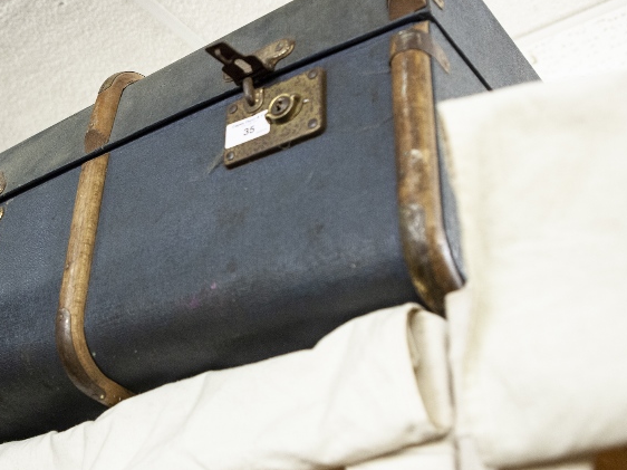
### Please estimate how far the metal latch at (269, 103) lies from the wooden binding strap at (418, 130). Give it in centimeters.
Best guess: 17.7 centimetres.

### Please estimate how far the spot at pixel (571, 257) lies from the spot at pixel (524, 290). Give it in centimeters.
Best guess: 4.0 centimetres.

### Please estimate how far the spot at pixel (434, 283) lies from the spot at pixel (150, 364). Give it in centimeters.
Best guess: 30.4 centimetres.

